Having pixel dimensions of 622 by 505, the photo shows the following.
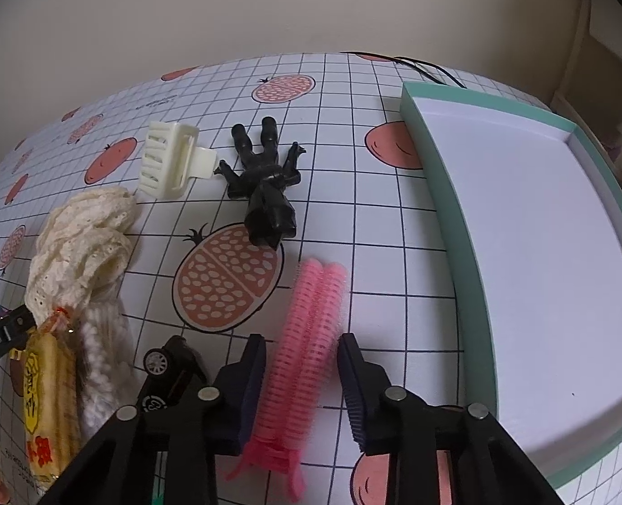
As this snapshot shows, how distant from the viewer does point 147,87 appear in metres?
0.318

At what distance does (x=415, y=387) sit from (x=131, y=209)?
7.82 inches

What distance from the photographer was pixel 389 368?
120 millimetres

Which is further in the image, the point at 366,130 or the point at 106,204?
the point at 366,130

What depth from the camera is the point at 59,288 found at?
100 mm

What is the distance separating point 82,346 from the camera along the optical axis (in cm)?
10.2

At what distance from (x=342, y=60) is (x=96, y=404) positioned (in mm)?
397

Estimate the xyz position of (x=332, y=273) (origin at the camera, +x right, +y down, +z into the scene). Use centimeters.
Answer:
(1.1, 1.0, 13.5)

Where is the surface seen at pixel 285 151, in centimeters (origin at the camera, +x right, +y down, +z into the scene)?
(-1.9, -7.6, 19.9)

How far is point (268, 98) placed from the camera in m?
0.246

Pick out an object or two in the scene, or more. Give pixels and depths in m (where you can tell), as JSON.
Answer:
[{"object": "pink hair roller", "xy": [303, 357], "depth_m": 0.113}, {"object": "small black toy car", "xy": [171, 370], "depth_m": 0.095}, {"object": "lace cloth", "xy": [76, 244]}, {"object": "shallow box", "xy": [424, 140], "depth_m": 0.166}]

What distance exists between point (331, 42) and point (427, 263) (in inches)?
15.50

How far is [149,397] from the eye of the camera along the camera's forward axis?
3.48 inches

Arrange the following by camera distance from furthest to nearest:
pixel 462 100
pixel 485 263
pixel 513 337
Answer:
pixel 462 100
pixel 485 263
pixel 513 337

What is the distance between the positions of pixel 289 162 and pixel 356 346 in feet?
0.367

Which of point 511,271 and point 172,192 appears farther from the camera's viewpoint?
point 172,192

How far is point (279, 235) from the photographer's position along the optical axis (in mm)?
139

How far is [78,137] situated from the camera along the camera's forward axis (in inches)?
11.00
